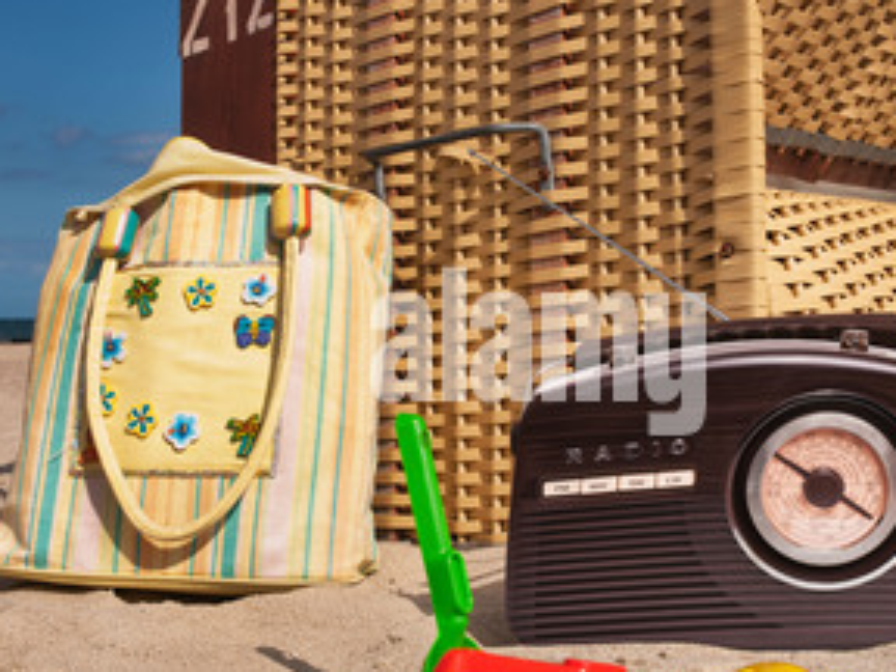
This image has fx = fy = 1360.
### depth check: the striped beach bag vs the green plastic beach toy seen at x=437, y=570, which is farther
the striped beach bag

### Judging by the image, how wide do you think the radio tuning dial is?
about 9.6 centimetres

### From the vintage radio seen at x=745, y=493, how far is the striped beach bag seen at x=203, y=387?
about 48.6 centimetres

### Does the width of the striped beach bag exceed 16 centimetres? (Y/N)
Y

